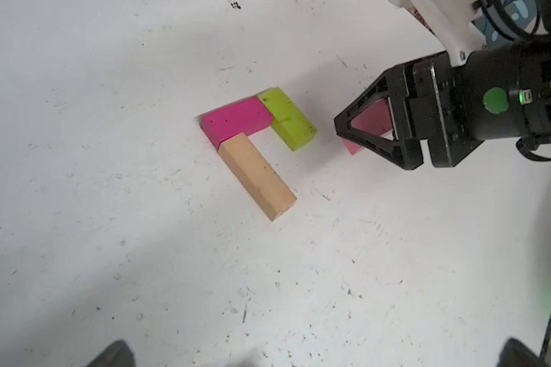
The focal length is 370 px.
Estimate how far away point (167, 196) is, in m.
0.286
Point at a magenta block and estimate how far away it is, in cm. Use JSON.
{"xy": [244, 117], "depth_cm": 34.0}
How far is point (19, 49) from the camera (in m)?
0.308
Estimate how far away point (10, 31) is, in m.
0.314
